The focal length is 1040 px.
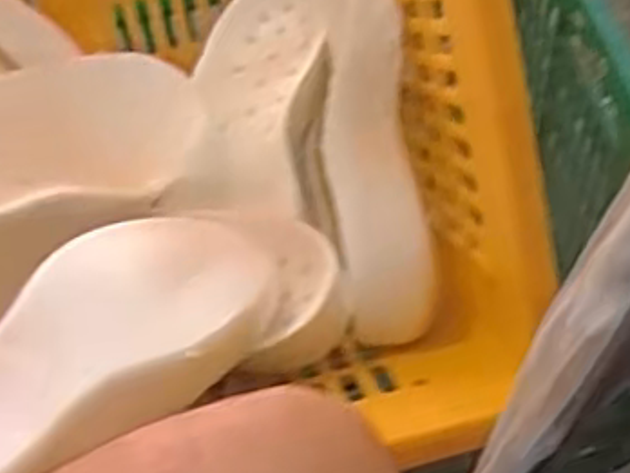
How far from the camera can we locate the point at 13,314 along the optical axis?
57.5 cm

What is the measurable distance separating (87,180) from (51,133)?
43 millimetres

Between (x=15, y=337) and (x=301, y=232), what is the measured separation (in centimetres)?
19.6

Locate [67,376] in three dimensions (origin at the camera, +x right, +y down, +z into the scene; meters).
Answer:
(-0.130, 0.073, 0.550)

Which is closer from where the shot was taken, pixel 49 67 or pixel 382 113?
pixel 382 113

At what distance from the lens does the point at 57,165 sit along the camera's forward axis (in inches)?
26.53

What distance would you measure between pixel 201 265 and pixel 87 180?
0.353ft

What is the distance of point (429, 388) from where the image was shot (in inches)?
23.61

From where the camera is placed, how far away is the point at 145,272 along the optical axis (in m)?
0.61

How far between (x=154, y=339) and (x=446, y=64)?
0.22 meters

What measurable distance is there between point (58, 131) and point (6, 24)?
0.09 metres

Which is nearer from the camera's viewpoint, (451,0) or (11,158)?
(451,0)

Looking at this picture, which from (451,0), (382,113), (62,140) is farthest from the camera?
(62,140)

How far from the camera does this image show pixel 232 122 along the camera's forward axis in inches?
30.77

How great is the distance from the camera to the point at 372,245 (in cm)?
62.7

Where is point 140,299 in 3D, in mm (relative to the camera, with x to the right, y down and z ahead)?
(-100, 36, 595)

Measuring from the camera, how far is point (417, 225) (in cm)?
62.5

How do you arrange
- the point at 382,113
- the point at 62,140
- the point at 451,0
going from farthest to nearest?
the point at 62,140 → the point at 382,113 → the point at 451,0

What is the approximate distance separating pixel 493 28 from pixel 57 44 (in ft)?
1.09

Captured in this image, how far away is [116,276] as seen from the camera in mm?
605

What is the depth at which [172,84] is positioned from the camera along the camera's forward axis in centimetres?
78.9

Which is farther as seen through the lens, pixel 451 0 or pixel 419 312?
pixel 419 312

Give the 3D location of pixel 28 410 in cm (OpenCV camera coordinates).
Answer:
(-14.7, 8.9, 53.7)
